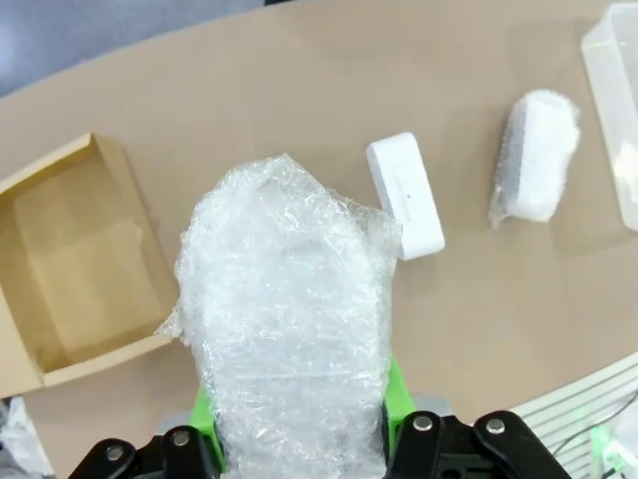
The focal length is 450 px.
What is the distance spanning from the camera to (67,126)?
0.519 m

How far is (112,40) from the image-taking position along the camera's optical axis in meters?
1.383

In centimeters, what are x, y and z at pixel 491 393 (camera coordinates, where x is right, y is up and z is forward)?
(23.9, -21.0, 56.7)

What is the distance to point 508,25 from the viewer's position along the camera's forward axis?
1.794ft

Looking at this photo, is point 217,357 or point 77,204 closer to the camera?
point 217,357

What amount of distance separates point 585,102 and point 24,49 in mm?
1784

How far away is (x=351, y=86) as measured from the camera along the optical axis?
21.20 inches

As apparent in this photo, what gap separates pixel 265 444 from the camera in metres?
0.111

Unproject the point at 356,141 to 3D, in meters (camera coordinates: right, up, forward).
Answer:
(0.046, 0.119, 0.542)

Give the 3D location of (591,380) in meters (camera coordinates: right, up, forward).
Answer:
(0.515, -0.260, 0.716)

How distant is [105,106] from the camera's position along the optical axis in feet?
1.710

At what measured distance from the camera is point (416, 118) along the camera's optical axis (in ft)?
1.787

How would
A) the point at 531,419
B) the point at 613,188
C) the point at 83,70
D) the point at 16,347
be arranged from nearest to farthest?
the point at 16,347
the point at 83,70
the point at 613,188
the point at 531,419

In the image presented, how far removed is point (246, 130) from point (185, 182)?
98 mm

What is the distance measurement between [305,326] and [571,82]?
630 mm

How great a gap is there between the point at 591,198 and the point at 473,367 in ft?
0.958

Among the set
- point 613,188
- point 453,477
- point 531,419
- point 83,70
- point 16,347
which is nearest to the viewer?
point 453,477

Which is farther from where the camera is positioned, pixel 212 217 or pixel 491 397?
pixel 491 397

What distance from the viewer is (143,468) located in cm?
9.4

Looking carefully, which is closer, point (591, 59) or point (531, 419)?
point (591, 59)

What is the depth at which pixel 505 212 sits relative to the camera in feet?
1.694

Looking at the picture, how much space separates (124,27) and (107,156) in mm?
1235

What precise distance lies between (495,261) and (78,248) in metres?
0.538
